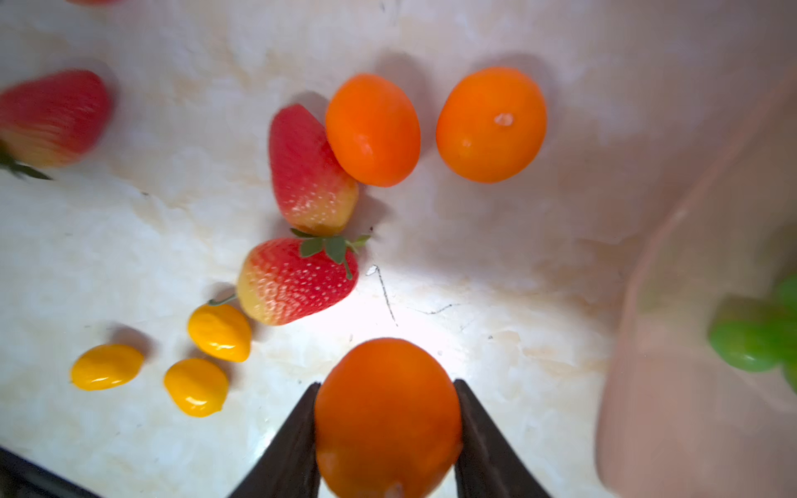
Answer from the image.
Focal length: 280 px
> Cutting a strip off one side of this photo to lose the leaf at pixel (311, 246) but keep the tangerine at pixel (494, 116), which side should I cut, right or left?
left
> Which way would you flick the leaf, left or right from the camera's view, to widen its gap to the tangerine at pixel (494, 116)?
left
